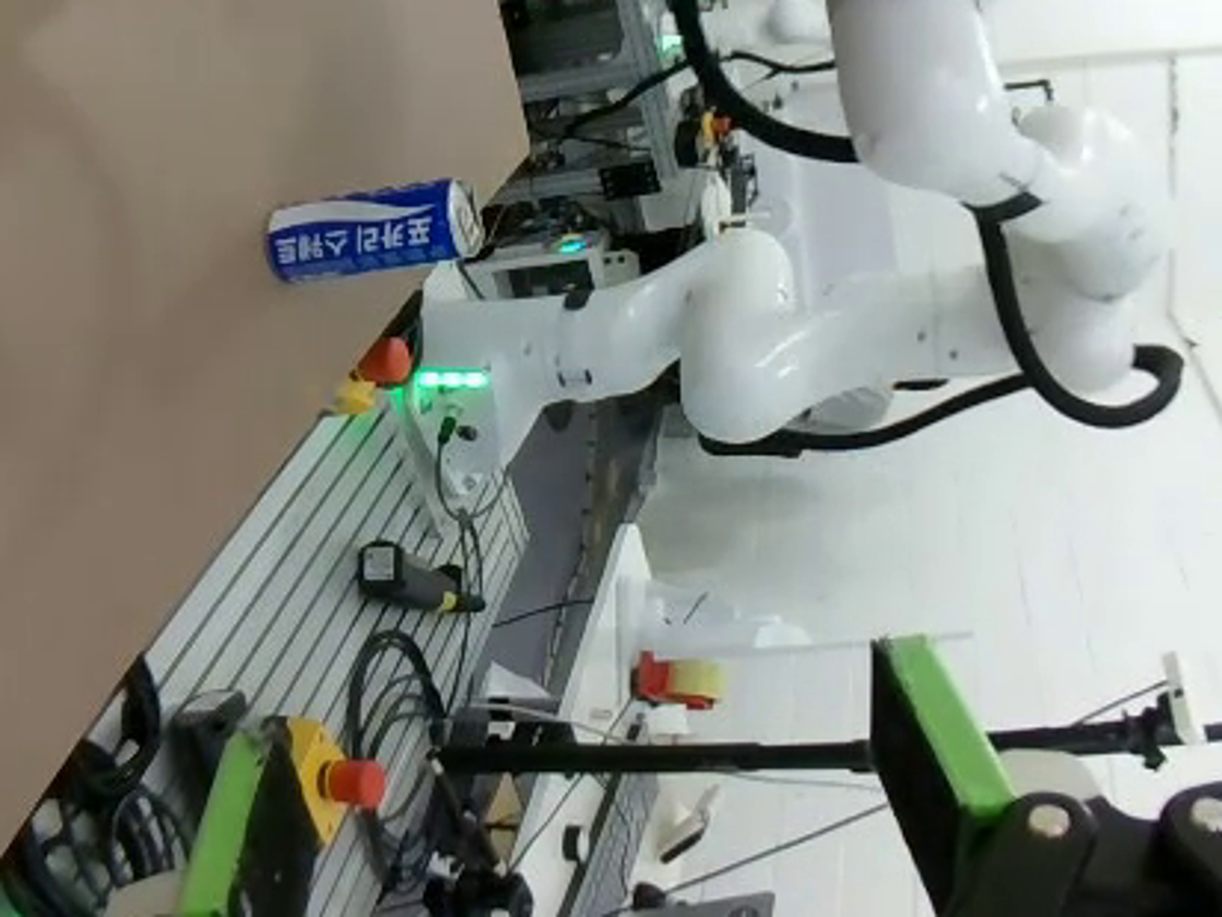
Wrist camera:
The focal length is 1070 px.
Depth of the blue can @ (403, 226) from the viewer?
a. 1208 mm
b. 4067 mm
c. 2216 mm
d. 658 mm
d. 658 mm
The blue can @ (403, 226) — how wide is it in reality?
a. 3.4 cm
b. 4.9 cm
b. 4.9 cm
